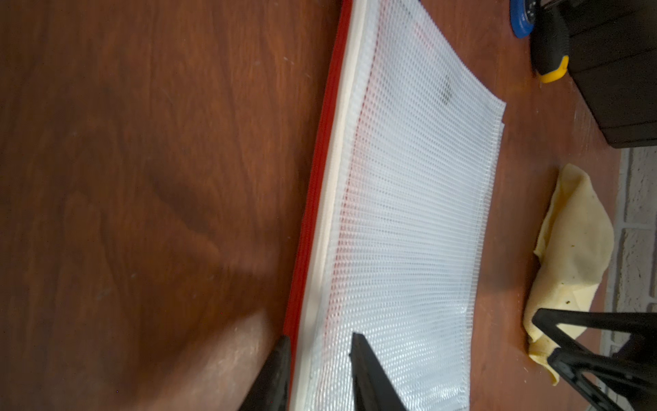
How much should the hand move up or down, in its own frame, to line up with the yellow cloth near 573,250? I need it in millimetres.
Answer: Shift 68 mm down.
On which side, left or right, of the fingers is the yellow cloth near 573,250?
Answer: For the yellow cloth near 573,250, it's right.
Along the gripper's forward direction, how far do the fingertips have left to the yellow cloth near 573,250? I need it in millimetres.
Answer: 145 mm in the pointing direction.
